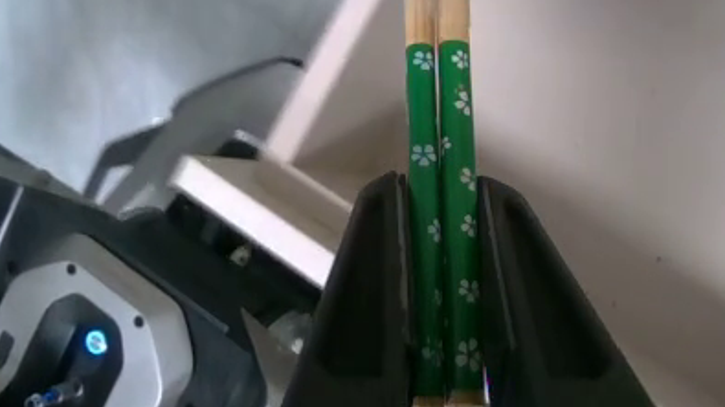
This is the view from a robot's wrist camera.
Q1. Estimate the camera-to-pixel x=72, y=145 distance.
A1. 107.7 centimetres

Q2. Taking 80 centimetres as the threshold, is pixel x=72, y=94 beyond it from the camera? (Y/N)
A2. Y

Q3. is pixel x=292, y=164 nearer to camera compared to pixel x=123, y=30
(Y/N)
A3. Y

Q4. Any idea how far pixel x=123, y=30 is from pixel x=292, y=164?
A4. 78.8 centimetres

